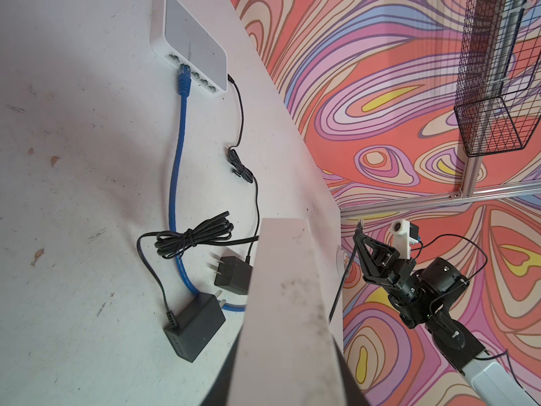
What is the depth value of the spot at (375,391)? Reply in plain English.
66.5 centimetres or so.
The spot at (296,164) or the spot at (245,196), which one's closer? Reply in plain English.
Closer: the spot at (245,196)
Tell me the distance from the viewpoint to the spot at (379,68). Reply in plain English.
I'd estimate 51.5 centimetres.
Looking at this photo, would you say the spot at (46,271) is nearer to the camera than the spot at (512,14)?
Yep.
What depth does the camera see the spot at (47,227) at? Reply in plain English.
The spot at (47,227) sits about 16.8 centimetres away.
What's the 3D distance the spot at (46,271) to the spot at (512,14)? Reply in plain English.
It comes to 70.1 centimetres.
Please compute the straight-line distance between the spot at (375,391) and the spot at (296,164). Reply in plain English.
Estimated: 66.8 centimetres.
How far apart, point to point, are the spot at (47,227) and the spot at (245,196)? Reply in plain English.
I'd say 23.8 centimetres.
